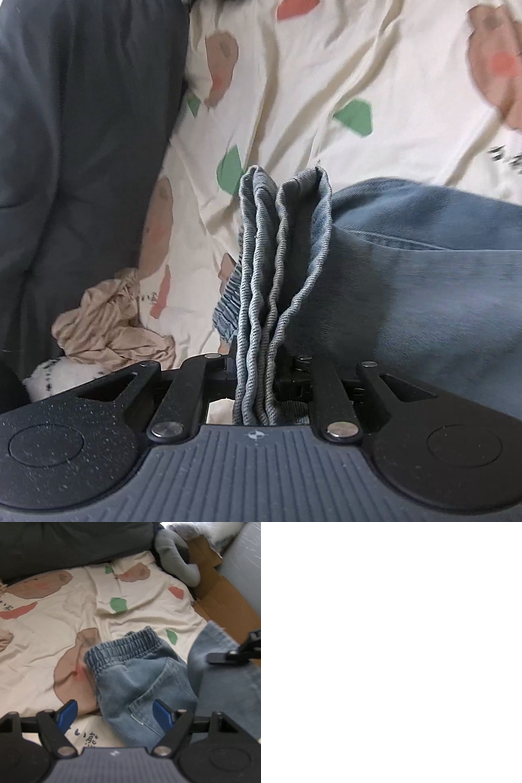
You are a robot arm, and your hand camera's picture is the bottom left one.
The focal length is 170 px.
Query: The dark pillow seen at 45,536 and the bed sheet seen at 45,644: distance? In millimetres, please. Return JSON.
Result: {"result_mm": 306}
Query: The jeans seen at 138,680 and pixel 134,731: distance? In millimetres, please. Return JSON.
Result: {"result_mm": 81}
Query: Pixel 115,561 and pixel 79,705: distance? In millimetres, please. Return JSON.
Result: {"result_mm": 529}
